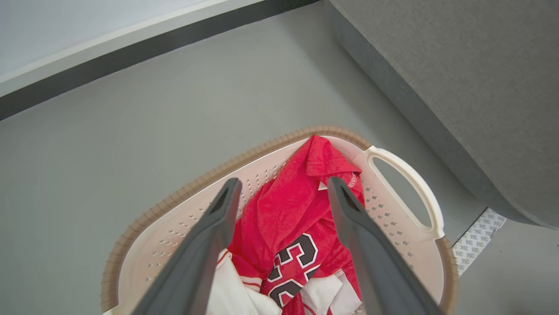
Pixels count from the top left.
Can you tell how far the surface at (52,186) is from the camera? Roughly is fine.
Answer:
34 cm
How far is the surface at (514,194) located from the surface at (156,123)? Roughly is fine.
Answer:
58 cm
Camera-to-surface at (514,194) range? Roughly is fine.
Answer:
28 cm
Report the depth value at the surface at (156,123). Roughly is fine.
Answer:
39 cm
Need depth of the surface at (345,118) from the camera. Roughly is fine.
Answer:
44 cm
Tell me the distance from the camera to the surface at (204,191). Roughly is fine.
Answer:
22 cm
